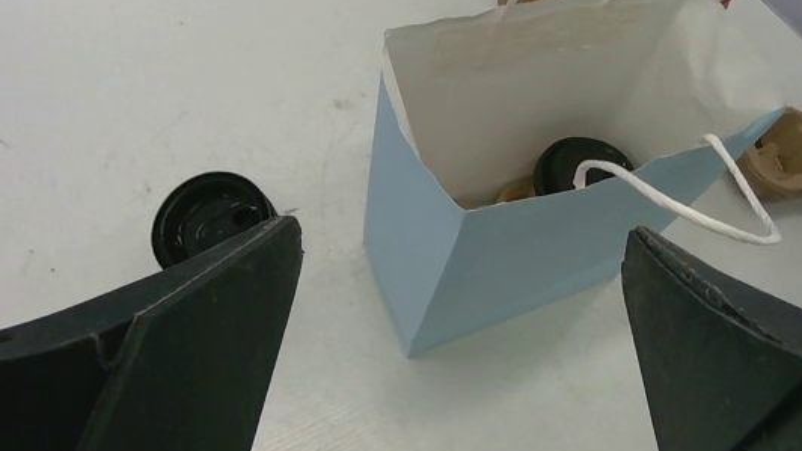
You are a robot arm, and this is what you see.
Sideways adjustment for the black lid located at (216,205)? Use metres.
I'd say 0.208 metres to the left.
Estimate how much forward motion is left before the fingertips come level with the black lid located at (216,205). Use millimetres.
The black lid located at (216,205): 189 millimetres.
